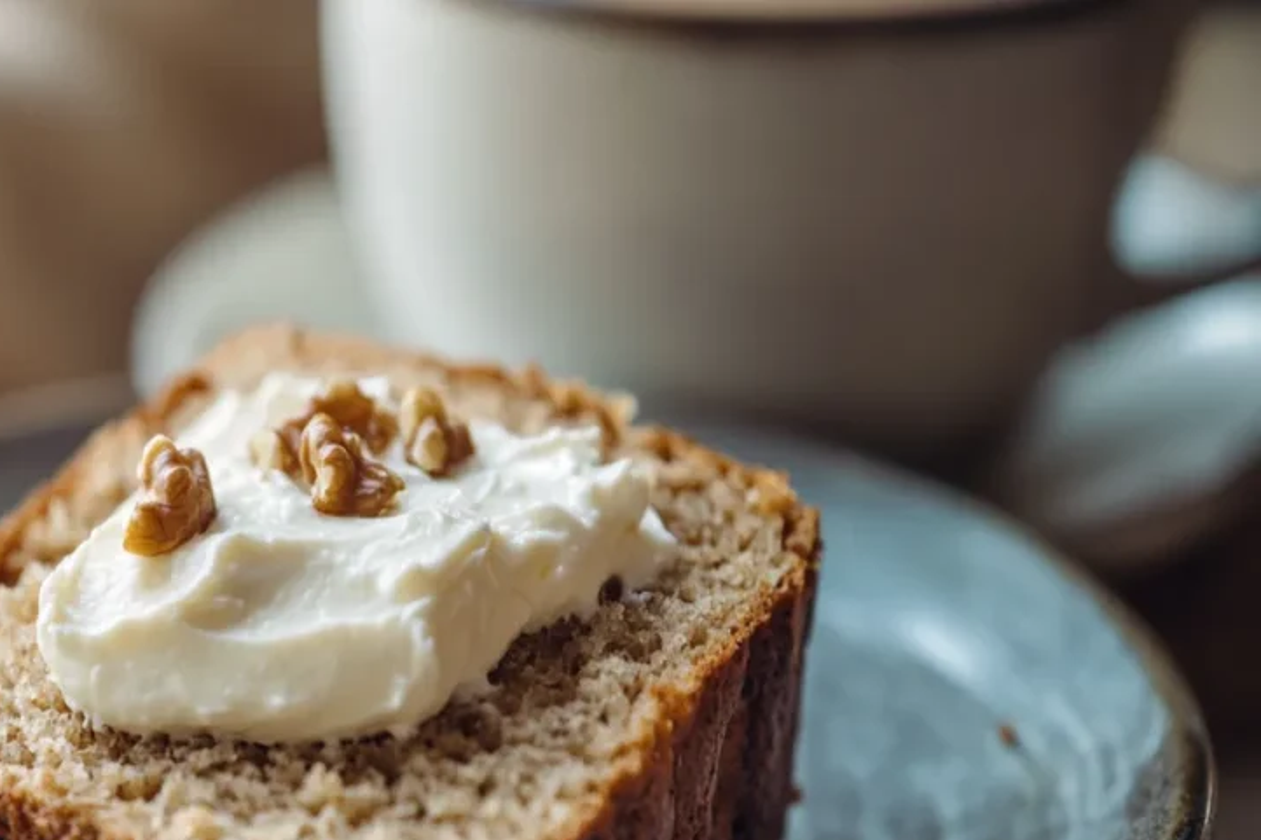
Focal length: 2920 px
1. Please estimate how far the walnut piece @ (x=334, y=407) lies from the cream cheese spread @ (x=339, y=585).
3.4cm.
